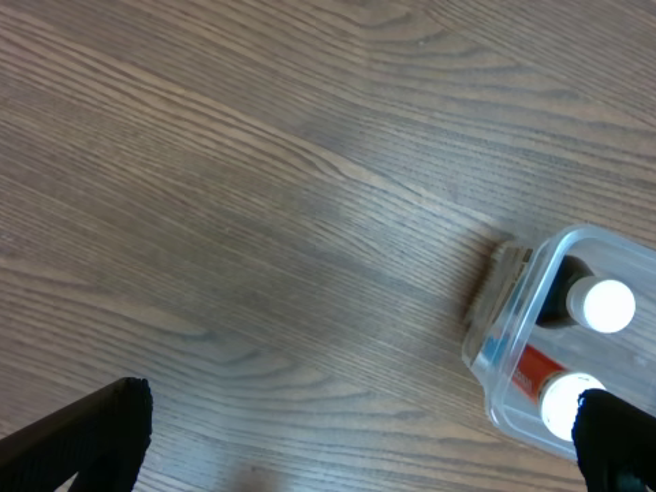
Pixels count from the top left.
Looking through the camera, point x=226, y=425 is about three hundred fifty-one millimetres away.
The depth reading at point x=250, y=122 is three hundred thirty-eight millimetres.
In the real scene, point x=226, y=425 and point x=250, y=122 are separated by two hundred thirty-four millimetres, point to point.
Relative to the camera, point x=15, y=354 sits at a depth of three hundred forty-six millimetres.
